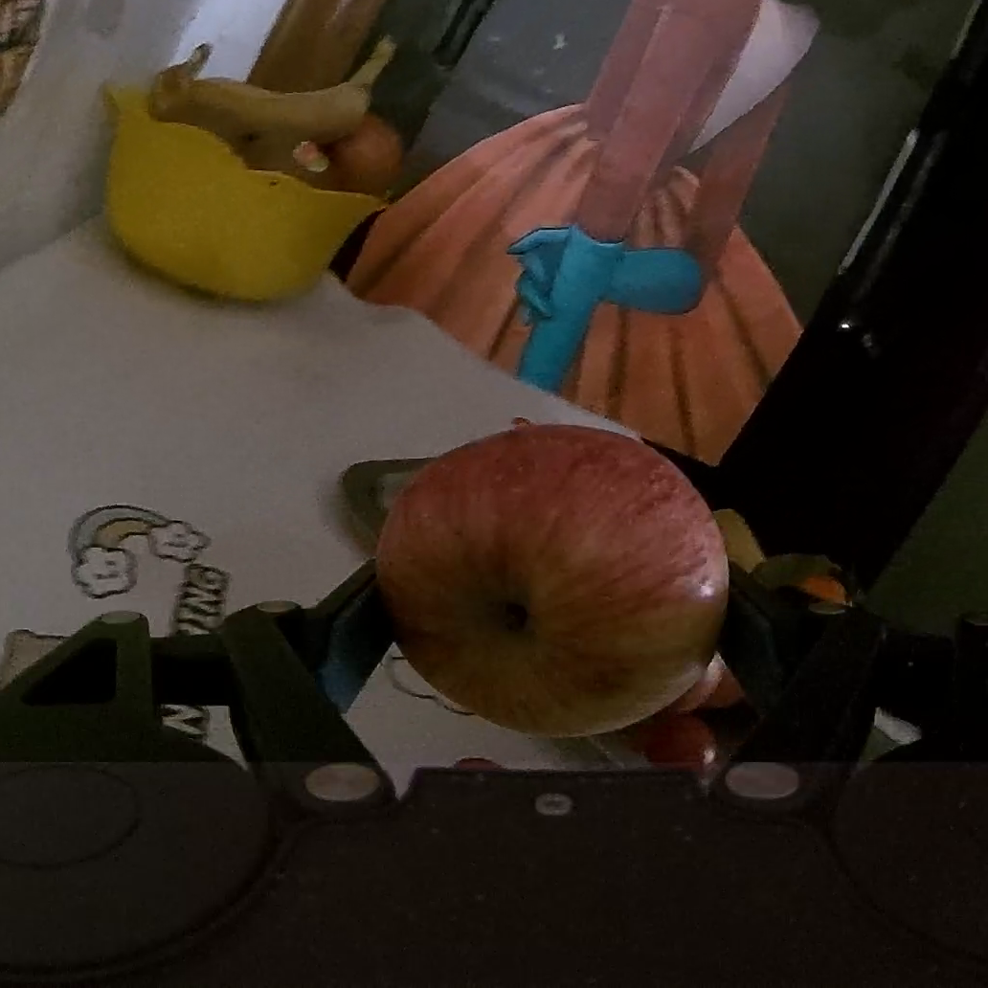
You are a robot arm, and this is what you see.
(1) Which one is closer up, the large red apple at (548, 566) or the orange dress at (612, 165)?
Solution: The large red apple sits closer.
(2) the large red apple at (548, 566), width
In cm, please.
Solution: Around 6.2cm, I'd say.
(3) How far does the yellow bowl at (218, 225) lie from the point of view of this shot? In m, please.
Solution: 0.382m.
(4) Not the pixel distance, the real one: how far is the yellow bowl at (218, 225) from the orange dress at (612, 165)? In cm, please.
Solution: I get 56.7cm.
